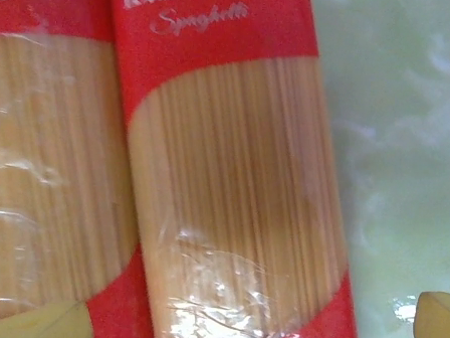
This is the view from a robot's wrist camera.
the inner red pack near column 212, row 3 forward offset from fingertips along the tool axis - 96 millimeters
Image-frame vertical shift to point the gripper at the inner red pack near column 212, row 3 - up
the inner red pack near column 212, row 3 sideways correction - 15 millimeters to the left
